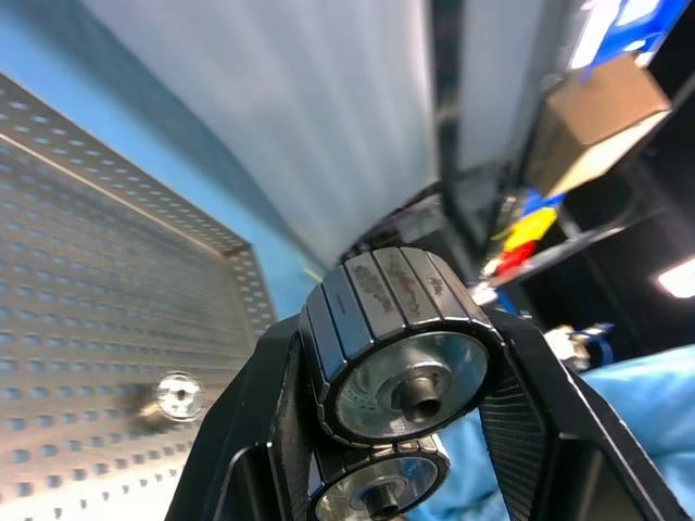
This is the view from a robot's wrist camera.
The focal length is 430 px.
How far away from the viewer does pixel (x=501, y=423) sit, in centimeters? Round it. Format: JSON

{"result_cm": 8}

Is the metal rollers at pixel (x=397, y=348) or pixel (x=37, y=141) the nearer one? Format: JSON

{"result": "metal rollers at pixel (x=397, y=348)"}

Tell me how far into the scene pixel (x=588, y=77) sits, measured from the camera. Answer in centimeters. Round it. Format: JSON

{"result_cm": 56}

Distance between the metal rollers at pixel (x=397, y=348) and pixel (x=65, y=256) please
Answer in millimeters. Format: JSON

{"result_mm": 279}

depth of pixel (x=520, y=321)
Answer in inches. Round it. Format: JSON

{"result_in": 3}

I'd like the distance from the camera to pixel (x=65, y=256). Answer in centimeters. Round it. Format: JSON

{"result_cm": 28}

